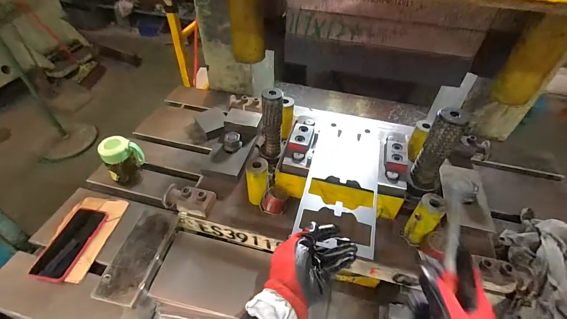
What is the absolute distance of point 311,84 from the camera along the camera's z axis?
7.052ft

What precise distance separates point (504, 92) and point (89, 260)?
2.550ft

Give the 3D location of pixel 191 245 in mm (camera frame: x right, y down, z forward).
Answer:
(-167, 156, 534)

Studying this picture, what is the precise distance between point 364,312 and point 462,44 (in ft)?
1.611

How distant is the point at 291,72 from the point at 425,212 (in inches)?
66.50

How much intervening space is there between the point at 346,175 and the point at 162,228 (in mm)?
348

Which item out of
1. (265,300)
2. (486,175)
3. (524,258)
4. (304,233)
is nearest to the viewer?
(265,300)

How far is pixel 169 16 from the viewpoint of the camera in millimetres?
1084

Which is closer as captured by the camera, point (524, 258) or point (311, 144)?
point (311, 144)

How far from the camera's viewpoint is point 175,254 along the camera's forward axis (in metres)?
0.529

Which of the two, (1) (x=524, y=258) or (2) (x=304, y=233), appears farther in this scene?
(1) (x=524, y=258)

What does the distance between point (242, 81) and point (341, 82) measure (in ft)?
4.136

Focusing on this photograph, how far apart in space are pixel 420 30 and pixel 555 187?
29.74 inches

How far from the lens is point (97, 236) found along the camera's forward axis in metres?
0.660

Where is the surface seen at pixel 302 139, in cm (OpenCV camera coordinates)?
(3.7, -3.8, 57.0)

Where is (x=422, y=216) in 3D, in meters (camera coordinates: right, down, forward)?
(0.228, 0.093, 0.485)

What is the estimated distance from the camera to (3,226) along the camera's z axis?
0.828 m

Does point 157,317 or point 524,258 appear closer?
point 157,317

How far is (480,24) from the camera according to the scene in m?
0.304

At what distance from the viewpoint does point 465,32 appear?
0.312 metres

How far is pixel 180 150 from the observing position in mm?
893

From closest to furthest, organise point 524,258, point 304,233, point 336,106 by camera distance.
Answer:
1. point 304,233
2. point 524,258
3. point 336,106

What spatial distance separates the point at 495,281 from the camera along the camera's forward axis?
45.3 cm
